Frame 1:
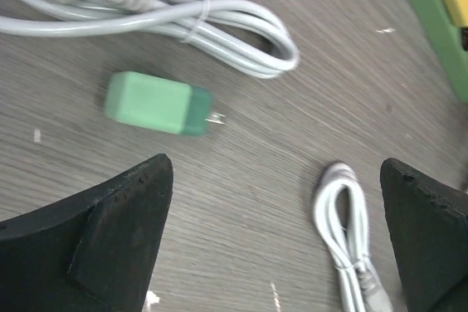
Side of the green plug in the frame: left.
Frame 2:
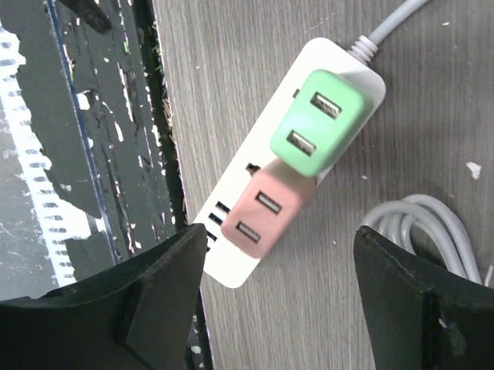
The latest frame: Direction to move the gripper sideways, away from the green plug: left.
